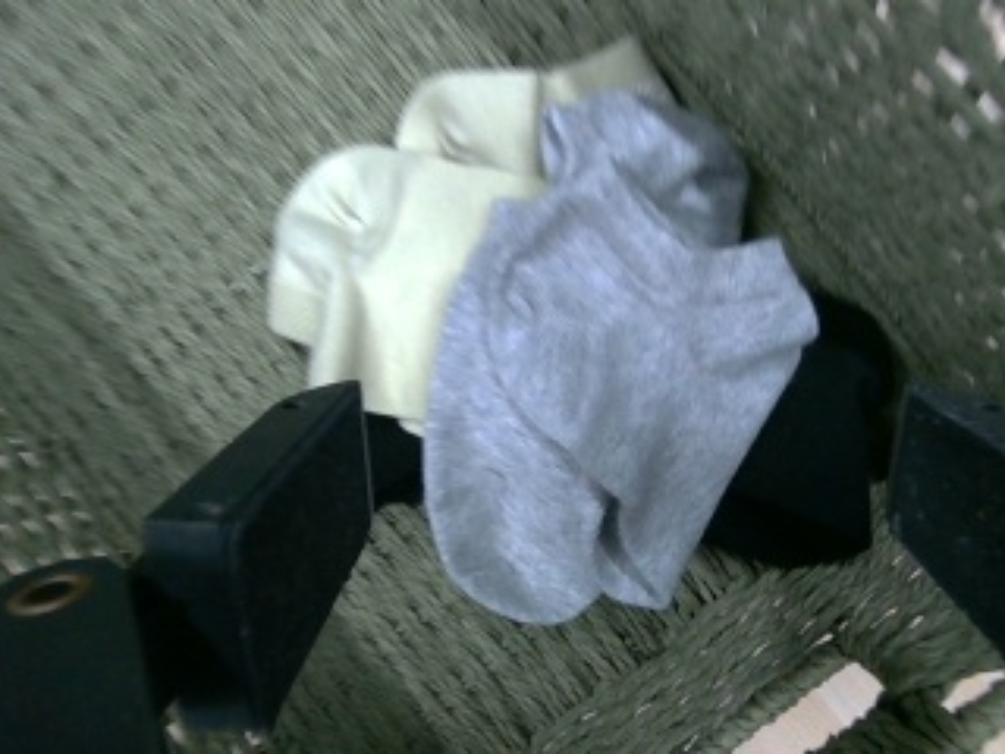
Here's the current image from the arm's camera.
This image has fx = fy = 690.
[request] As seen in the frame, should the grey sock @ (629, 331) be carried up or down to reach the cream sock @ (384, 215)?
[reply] Up
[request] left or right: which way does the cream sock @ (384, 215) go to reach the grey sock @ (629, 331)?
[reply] Right
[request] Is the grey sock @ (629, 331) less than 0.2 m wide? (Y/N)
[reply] Y
